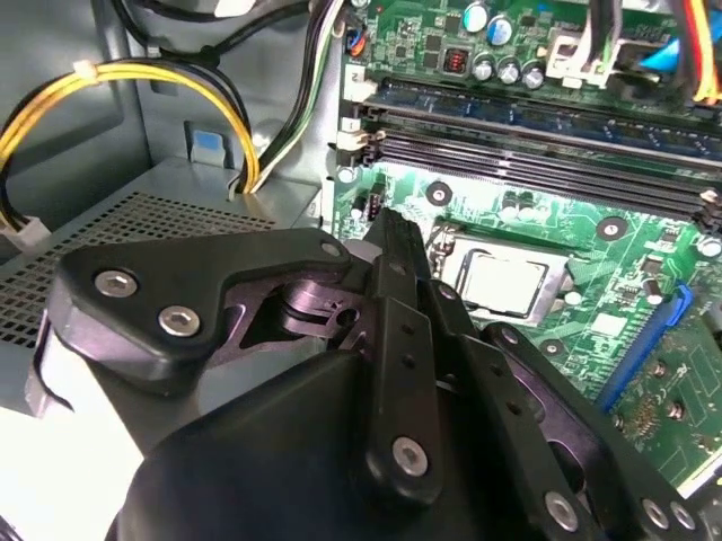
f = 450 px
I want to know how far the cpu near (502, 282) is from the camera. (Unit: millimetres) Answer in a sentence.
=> The cpu near (502, 282) appears at a camera distance of 214 millimetres.
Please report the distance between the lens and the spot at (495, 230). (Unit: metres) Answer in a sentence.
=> In camera coordinates, the spot at (495, 230) has a depth of 0.207 metres.
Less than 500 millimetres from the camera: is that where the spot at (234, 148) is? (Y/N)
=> Y
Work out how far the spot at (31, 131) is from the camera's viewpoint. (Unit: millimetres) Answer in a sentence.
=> The spot at (31, 131) appears at a camera distance of 170 millimetres.
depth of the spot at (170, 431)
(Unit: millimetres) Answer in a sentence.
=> The spot at (170, 431) is at a depth of 65 millimetres.
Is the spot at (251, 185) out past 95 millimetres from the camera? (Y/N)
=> Y
